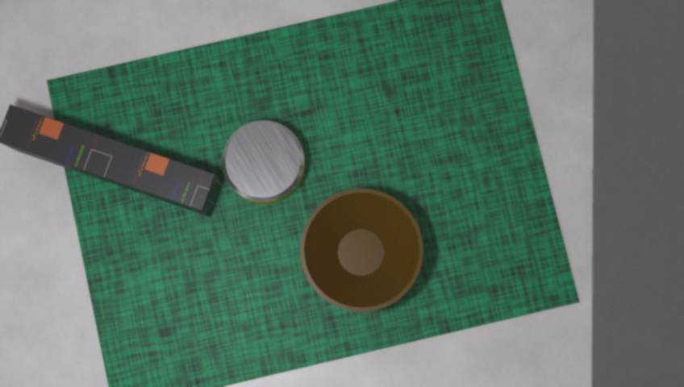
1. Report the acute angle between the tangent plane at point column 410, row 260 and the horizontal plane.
57°
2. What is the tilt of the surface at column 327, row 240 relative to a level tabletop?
52°
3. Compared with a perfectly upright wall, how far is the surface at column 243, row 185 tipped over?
90°
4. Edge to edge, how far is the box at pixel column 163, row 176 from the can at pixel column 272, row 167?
0.005 metres
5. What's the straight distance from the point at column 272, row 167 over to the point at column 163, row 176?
0.111 metres
